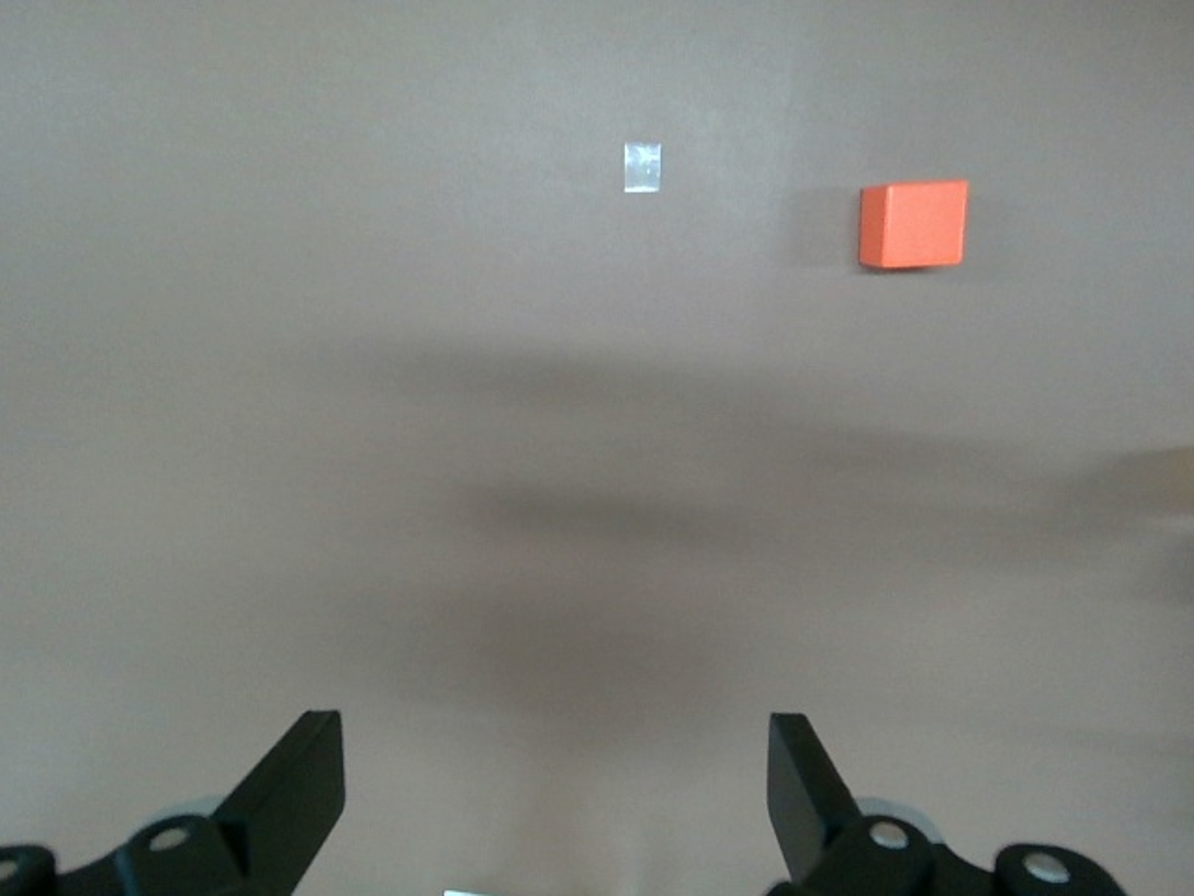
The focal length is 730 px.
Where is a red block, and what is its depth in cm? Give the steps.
Position in the image: (915, 223)
Edge pixels: (913, 182), (913, 266)
Size in the image = 266 - 182 = 84 px
Real size ~ 5.0 cm
Distance = focal length * real size / size in the image = 730 * 5.0 / 84 = 43.5 cm
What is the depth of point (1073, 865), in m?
0.09
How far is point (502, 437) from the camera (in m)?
0.54
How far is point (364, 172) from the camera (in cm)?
48.1
